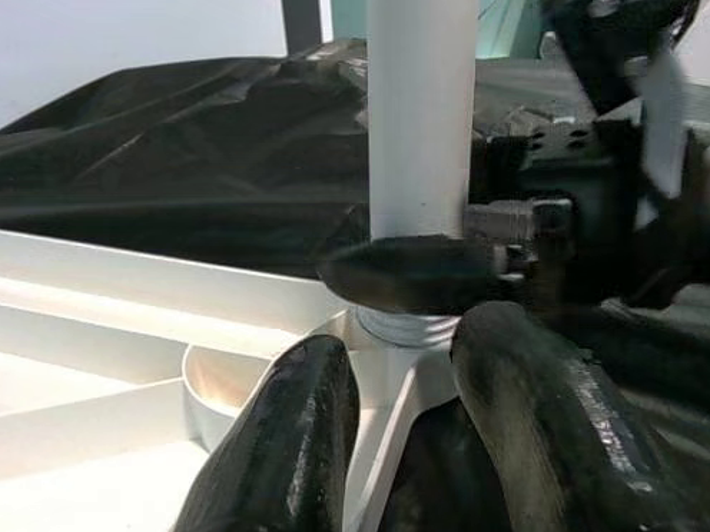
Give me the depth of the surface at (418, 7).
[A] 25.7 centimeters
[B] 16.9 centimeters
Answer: B
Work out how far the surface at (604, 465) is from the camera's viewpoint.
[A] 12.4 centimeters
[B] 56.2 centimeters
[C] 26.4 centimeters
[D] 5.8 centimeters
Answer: D
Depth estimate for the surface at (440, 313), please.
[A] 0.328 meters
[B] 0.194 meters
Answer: B
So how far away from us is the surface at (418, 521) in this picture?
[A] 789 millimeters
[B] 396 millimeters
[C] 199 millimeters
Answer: C
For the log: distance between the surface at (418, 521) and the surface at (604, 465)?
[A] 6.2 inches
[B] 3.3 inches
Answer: A
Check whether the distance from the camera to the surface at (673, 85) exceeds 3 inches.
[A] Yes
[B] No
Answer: A
